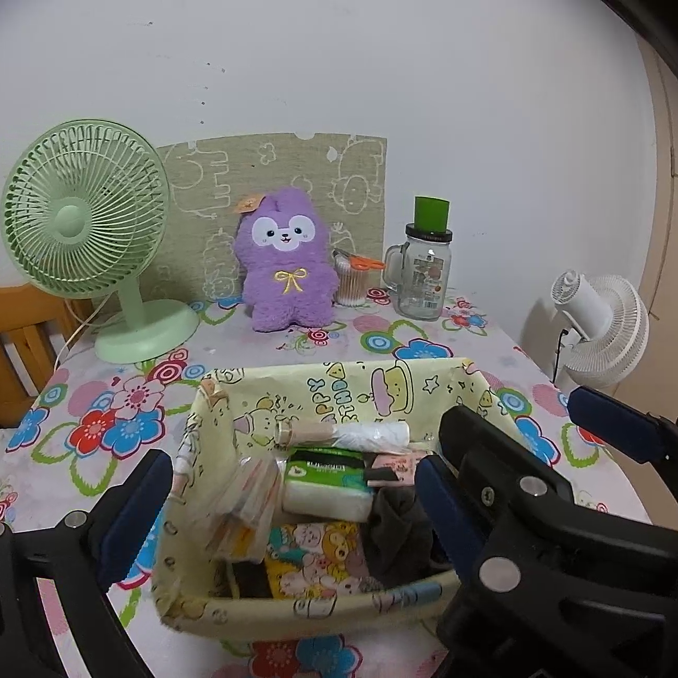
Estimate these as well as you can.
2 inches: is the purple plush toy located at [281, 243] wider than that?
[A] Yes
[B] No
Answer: [A]
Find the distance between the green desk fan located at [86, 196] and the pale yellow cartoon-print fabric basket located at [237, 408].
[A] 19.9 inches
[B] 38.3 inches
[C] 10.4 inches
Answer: [C]
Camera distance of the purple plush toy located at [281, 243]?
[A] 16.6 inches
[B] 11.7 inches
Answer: [A]
